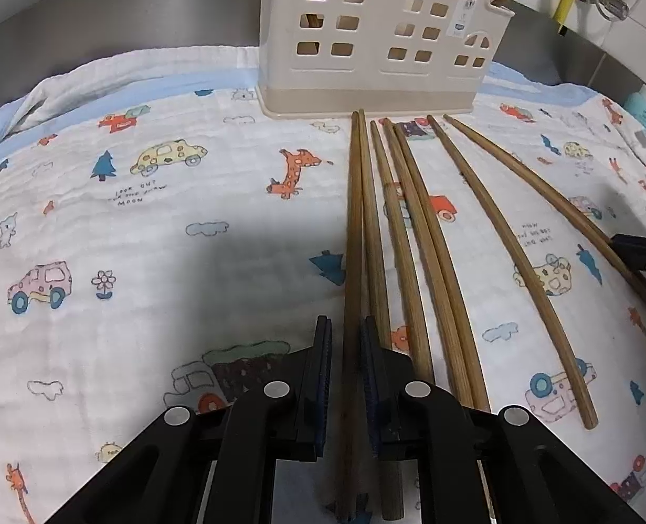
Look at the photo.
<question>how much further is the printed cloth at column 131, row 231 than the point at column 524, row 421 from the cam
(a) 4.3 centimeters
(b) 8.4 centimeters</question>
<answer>b</answer>
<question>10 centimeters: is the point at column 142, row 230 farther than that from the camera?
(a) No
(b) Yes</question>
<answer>b</answer>
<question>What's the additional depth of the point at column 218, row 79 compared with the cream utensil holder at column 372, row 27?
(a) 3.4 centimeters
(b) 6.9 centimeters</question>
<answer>b</answer>
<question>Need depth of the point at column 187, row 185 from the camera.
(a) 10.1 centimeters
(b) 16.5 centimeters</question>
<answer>b</answer>
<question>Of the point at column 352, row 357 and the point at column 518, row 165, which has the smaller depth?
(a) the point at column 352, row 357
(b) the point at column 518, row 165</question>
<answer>a</answer>
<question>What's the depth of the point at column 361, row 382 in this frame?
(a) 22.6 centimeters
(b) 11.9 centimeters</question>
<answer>b</answer>
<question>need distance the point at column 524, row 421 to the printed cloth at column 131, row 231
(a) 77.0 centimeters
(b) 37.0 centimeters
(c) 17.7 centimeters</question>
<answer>c</answer>
